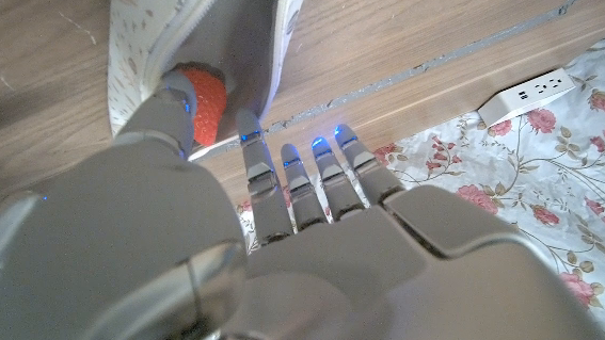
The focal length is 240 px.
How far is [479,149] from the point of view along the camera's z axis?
0.499 meters

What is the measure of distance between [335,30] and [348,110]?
5.34 inches

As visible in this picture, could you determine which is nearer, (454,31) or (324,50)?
(324,50)

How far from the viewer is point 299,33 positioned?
0.579 ft

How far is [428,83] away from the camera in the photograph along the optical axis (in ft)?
1.066

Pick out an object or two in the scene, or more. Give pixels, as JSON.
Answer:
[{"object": "pen bag", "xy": [130, 25]}, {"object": "red ball", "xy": [201, 95]}]

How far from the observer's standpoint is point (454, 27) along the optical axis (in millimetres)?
231

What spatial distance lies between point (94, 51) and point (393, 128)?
1.364 feet

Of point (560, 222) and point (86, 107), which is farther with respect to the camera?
point (560, 222)

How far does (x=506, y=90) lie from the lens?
45.9 cm

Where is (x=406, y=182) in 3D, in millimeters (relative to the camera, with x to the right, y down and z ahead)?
(211, 24, 482)

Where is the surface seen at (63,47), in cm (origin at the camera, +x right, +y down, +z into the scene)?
(-13.0, -6.1, 13.2)

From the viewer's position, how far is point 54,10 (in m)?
0.116

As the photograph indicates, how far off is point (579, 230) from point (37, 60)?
0.706m

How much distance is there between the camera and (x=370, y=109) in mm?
333

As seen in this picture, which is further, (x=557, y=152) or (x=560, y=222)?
(x=557, y=152)

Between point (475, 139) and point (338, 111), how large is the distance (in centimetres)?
38.2

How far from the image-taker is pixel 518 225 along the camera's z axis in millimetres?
420
